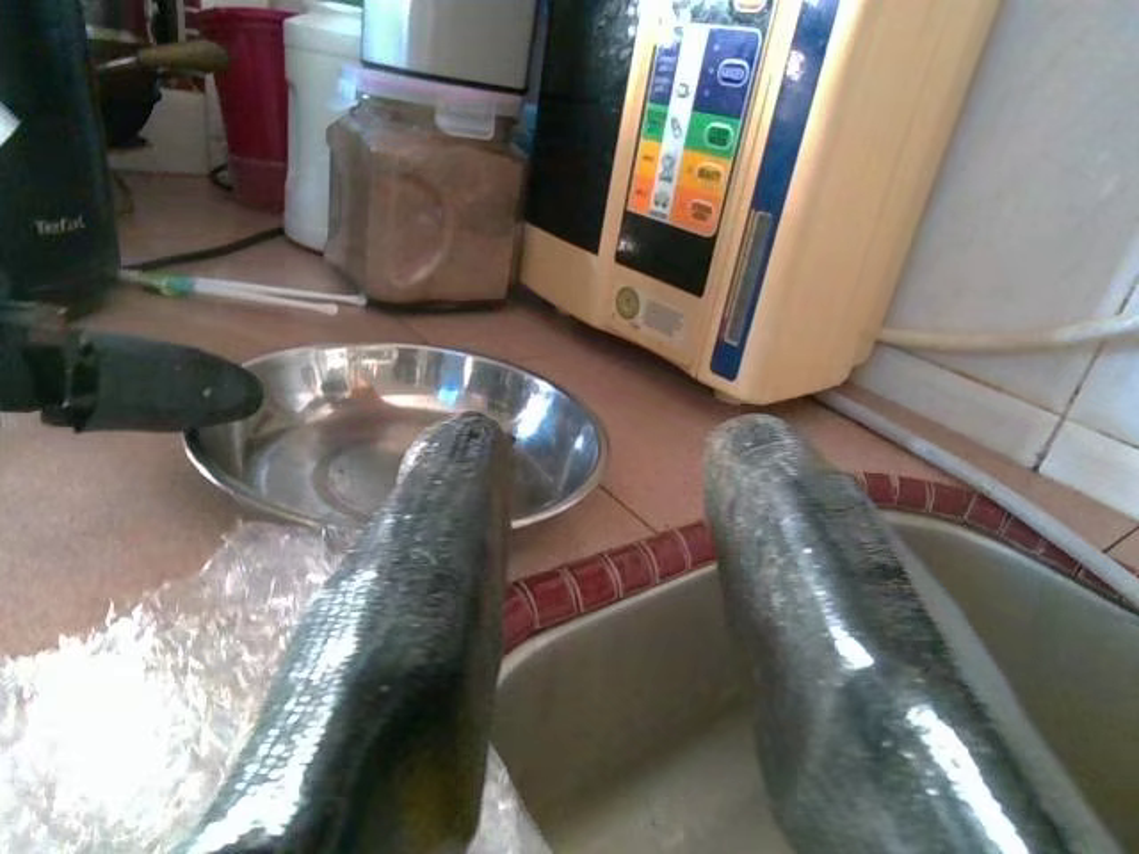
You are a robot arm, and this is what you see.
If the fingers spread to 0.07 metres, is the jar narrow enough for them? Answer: No
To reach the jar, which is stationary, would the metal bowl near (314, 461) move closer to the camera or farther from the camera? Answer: farther
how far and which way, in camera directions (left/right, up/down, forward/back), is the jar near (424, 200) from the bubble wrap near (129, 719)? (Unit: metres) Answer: 0.006 to the right, then 0.200 up, then 0.286 forward
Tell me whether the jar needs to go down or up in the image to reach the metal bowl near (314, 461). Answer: down
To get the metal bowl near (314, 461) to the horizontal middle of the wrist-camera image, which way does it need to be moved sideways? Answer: right
